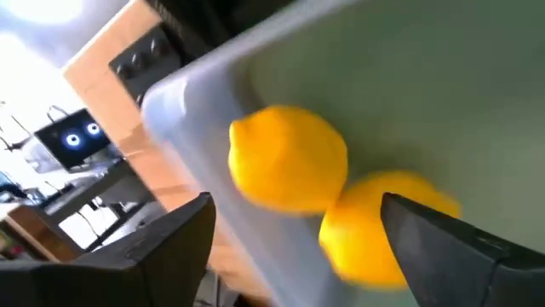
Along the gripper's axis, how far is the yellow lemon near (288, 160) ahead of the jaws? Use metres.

Roughly 0.02m

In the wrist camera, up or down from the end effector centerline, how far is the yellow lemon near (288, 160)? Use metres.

0.01m up

